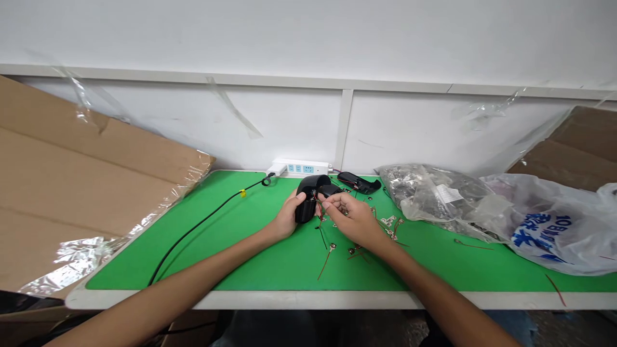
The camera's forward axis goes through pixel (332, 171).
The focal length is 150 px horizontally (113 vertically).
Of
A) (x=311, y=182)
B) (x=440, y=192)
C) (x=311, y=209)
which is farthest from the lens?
(x=440, y=192)

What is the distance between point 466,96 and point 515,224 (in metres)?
0.414

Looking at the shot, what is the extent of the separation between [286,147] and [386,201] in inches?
14.36

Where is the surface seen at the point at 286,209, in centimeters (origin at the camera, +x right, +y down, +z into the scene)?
(-8.1, 8.8, 26.8)

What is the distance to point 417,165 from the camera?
1.576 feet

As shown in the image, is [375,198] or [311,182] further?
[375,198]

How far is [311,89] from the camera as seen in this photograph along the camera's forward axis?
343mm

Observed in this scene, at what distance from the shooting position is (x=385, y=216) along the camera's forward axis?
1.258 feet

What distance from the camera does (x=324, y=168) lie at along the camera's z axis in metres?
0.478

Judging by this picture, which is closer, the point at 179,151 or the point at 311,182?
the point at 311,182

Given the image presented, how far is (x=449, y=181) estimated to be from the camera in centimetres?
42.6

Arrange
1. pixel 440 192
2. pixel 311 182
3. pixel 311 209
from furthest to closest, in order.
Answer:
1. pixel 440 192
2. pixel 311 209
3. pixel 311 182

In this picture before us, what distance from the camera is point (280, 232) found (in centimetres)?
27.0

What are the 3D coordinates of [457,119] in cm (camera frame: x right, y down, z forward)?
(33.7, -18.8, 41.1)

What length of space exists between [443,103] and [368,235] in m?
0.438

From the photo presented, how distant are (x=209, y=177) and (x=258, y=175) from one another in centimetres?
14.8

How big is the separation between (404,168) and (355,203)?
282 millimetres

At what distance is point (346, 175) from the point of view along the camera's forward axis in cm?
47.8

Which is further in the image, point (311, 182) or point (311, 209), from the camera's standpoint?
point (311, 209)

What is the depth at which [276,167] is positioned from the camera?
463 millimetres

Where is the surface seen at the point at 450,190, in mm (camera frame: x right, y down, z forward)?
(296, 61, 381)

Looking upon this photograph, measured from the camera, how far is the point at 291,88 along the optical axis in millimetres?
339

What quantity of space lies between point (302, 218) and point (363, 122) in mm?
355
